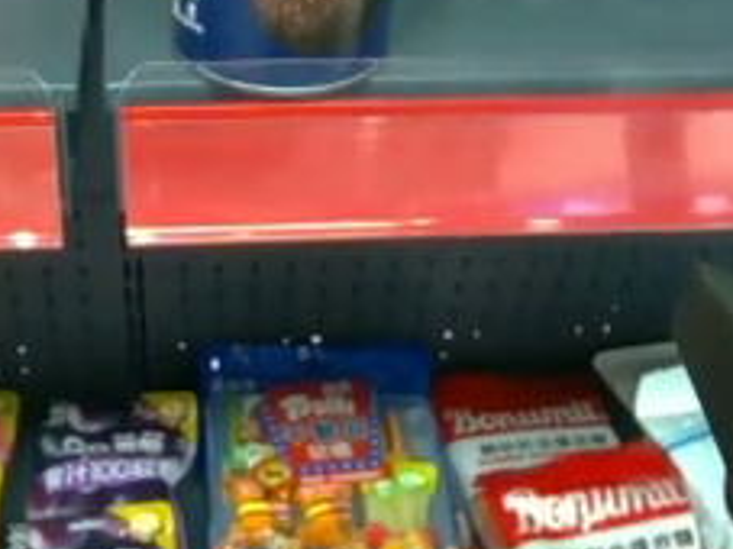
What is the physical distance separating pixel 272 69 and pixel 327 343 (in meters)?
0.49

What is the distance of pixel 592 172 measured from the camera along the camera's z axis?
0.32 metres

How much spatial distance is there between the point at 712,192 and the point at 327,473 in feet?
1.30

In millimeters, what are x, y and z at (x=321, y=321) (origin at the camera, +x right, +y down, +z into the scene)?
(-35, 35, 776)

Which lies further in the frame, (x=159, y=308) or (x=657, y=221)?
(x=159, y=308)

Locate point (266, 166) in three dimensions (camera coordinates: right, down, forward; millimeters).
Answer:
(-29, -30, 300)

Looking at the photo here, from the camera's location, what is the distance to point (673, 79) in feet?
1.05

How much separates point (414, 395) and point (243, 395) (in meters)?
0.12

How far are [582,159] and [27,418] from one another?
0.51m

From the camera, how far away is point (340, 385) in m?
0.73

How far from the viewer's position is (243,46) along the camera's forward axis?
29.4 cm

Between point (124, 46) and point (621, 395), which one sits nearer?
point (124, 46)

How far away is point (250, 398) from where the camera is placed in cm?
71.4

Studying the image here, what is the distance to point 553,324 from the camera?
815mm

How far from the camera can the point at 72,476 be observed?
0.67 metres

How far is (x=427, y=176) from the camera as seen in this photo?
12.21 inches

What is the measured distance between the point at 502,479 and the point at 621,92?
1.348ft

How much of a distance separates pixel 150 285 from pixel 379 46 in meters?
0.46

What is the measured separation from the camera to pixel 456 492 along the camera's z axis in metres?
0.69

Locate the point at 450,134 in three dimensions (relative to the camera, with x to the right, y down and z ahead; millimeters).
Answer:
(22, -39, 309)
